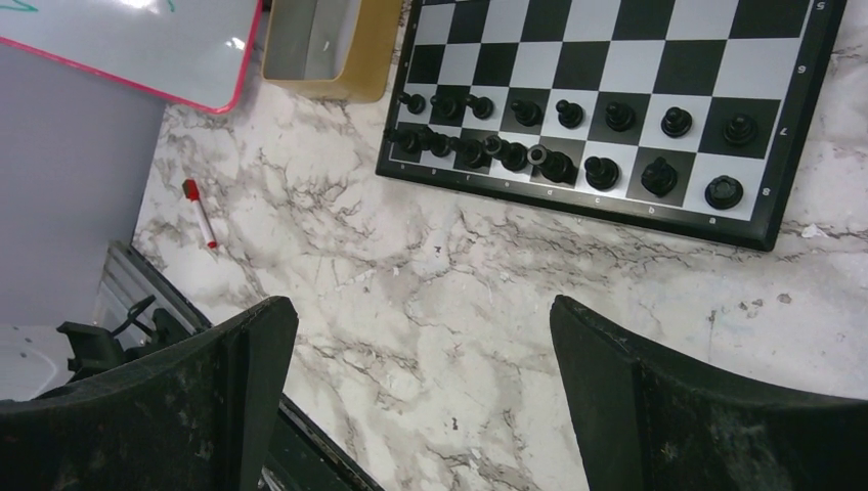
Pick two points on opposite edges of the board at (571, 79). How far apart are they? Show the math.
True size ~ 28.1 cm
Endpoints: (403, 46), (808, 127)
Size in pixels = sqrt((808 - 403)**2 + (127 - 46)**2) = 413 px
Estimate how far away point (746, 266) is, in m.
0.247
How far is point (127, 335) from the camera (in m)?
0.620
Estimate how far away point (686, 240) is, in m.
0.264
